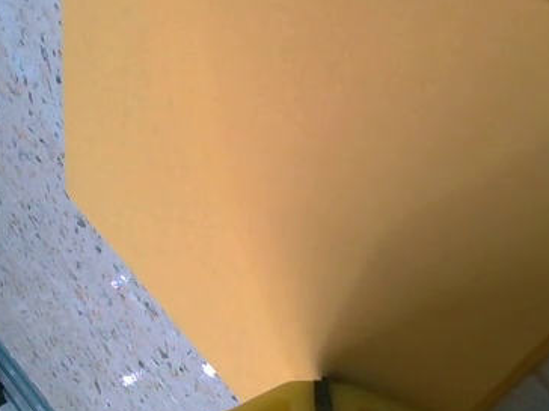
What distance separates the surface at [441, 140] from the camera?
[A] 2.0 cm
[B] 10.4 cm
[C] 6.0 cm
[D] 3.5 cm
[C]

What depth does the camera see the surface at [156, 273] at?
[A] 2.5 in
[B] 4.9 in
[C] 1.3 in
[B]

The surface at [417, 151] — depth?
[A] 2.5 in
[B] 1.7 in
[A]

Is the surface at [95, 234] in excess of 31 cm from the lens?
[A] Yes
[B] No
[B]

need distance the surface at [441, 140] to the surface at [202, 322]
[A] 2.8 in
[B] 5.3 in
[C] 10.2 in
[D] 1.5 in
[A]

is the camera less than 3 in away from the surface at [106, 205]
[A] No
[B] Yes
[A]

